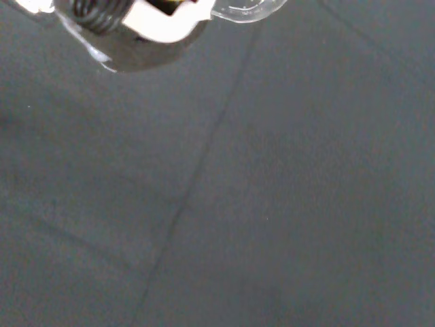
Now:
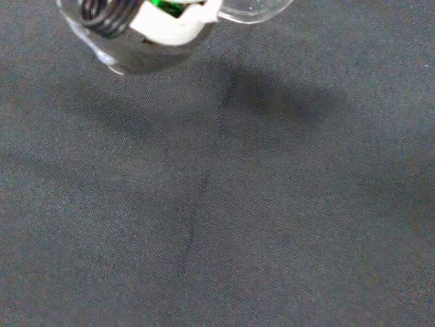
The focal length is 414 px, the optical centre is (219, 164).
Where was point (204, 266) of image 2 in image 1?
[150, 303]
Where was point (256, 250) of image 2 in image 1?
[173, 298]
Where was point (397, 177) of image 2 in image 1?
[240, 272]
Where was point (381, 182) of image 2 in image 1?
[232, 274]
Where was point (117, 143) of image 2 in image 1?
[119, 236]
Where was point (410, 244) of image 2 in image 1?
[237, 304]
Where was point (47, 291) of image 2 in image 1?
[81, 305]
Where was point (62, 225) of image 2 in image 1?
[90, 275]
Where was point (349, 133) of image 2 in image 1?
[224, 247]
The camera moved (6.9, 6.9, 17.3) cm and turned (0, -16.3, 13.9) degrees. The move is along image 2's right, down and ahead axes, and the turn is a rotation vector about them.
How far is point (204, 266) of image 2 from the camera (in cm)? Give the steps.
Same point in image 1: (150, 303)
Lens distortion: small
With the camera's turn undone = (150, 303) rotated by (0, 16.3, -13.9) degrees = (303, 302)
Shift in x = 303 − 204 = 99 px
Pixels from centre = 303 − 219 = 84 px
Depth = (focal length × move right − pixels from centre × move ahead) ÷ shift = (414 × 6.9 − 84 × 17.3) ÷ 99 = (2856.6 − 1453.2) ÷ 99 = 1403.4 ÷ 99 = 14.2 cm
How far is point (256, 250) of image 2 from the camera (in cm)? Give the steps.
Same point in image 1: (173, 298)
Lens distortion: small
With the camera's turn undone = (173, 298) rotated by (0, 16.3, -13.9) degrees = (325, 293)
Shift in x = 325 − 256 = 69 px
Pixels from centre = 325 − 219 = 106 px
Depth = (focal length × move right − pixels from centre × move ahead) ÷ shift = (414 × 6.9 − 106 × 17.3) ÷ 69 = (2856.6 − 1833.8) ÷ 69 = 1022.8 ÷ 69 = 14.8 cm
